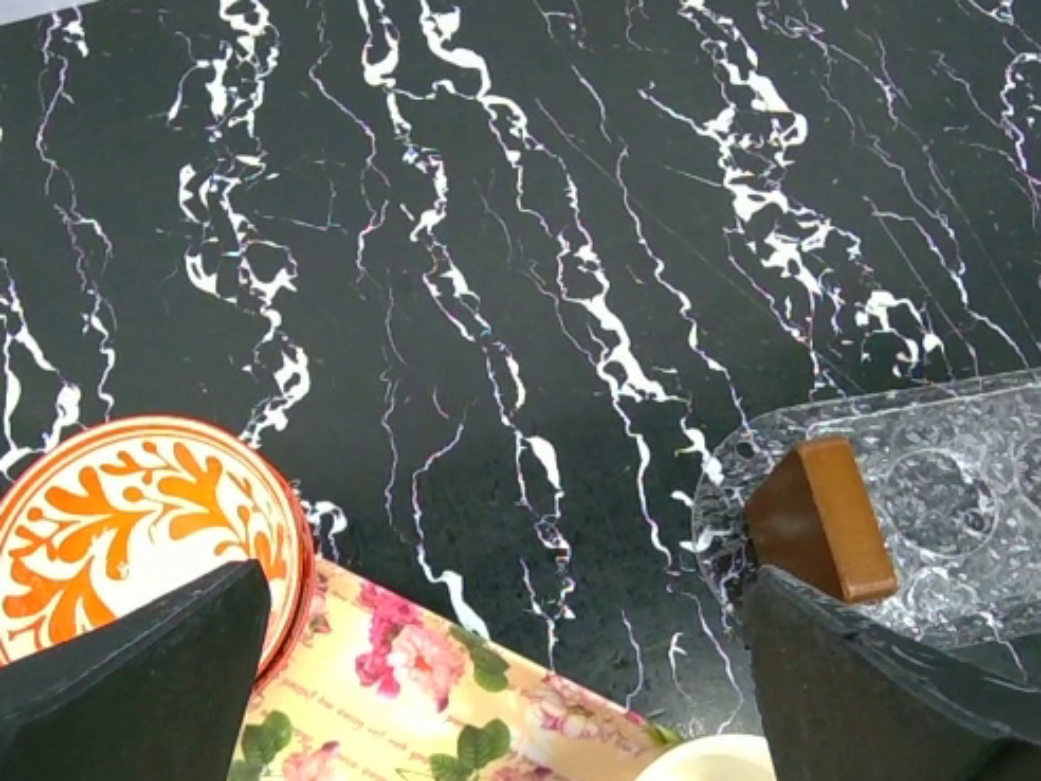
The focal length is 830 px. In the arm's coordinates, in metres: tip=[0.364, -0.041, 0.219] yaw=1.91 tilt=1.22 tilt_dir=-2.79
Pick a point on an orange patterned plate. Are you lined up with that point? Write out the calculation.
Orange patterned plate: pixel (149, 502)
Where the gripper would land if lowered straight down: (509, 696)
Error right in the image ≈ -0.145 m
Error up in the image ≈ 0.069 m
Image right, in the arm's axes = (cos(yaw), sin(yaw)) = (cos(1.91), sin(1.91)) = (-0.333, 0.943)
Image up, in the arm's axes = (-sin(yaw), cos(yaw)) = (-0.943, -0.333)
Move = error right * image right + error up * image up = -0.145 * (-0.333, 0.943) + 0.069 * (-0.943, -0.333) = (-0.017, -0.160) m
New position = tip + move = (0.364, -0.041) + (-0.017, -0.160) = (0.347, -0.201) m
Distance to move = sqrt((-0.017)^2 + (-0.160)^2) = 0.161 m
Lined up (within 0.02 m)? 0.161 >= 0.02, so no
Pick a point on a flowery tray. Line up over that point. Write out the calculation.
Flowery tray: pixel (415, 763)
Where the gripper would land if lowered straight down: (509, 696)
Error right in the image ≈ -0.038 m
Error up in the image ≈ -0.027 m
Image right, in the arm's axes = (cos(yaw), sin(yaw)) = (cos(1.91), sin(1.91)) = (-0.333, 0.943)
Image up, in the arm's axes = (-sin(yaw), cos(yaw)) = (-0.943, -0.333)
Move = error right * image right + error up * image up = -0.038 * (-0.333, 0.943) + (-0.027) * (-0.943, -0.333) = (0.038, -0.027) m
New position = tip + move = (0.364, -0.041) + (0.038, -0.027) = (0.402, -0.068) m
Distance to move = sqrt(0.038^2 + (-0.027)^2) = 0.047 m
Already lined up (within 0.02 m)? 0.047 >= 0.02, so no
